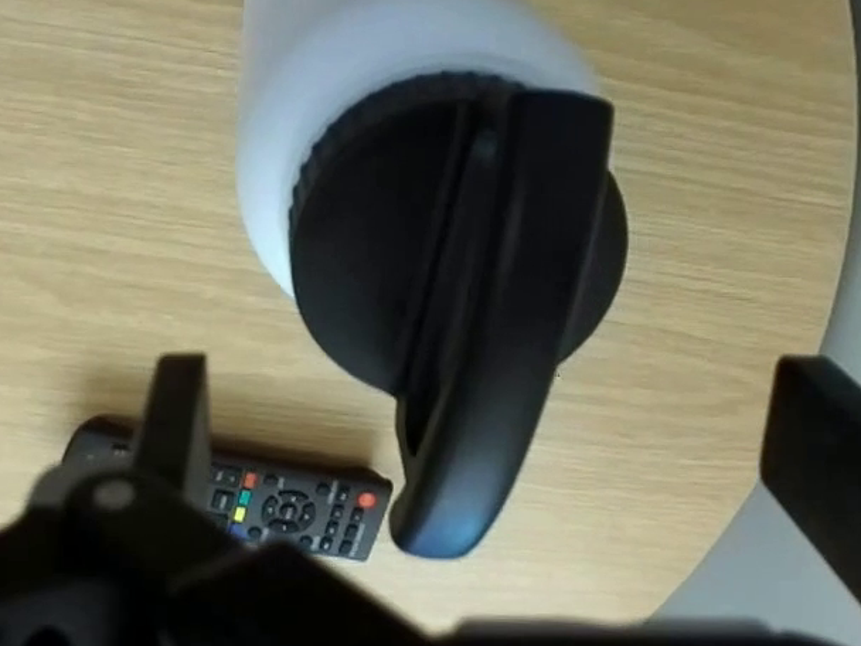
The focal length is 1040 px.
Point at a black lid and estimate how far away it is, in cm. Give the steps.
Location: (434, 179)
Endpoints: (458, 74), (458, 554)
Apparent size = 554 - 74 = 480 px
Physical size ~ 9.1 cm
Distance = focal length * physical size / apparent size = 1040 * 9.1 / 480 = 19.7 cm
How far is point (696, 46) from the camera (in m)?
0.443
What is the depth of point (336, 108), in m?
0.220
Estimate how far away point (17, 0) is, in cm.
42.2
